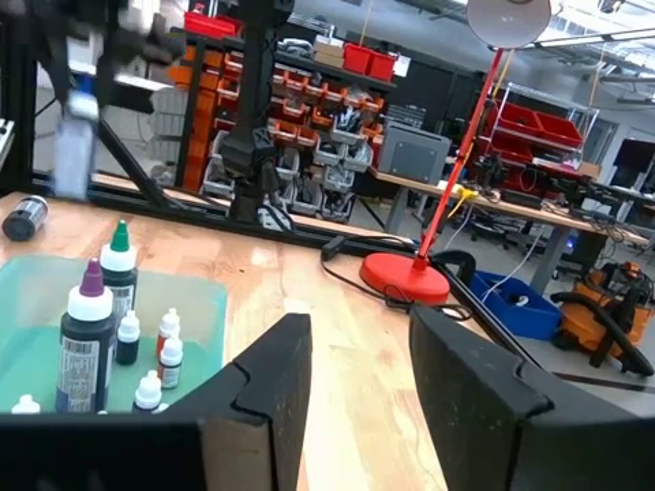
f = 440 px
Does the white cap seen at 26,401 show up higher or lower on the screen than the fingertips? The white cap seen at 26,401 is lower in the shot.
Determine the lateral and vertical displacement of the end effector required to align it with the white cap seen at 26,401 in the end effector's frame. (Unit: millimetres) Move the gripper 188 millimetres left and 125 millimetres down.
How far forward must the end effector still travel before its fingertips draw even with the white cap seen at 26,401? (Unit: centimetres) Still 11.8 centimetres.
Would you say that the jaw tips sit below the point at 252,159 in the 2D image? Yes.
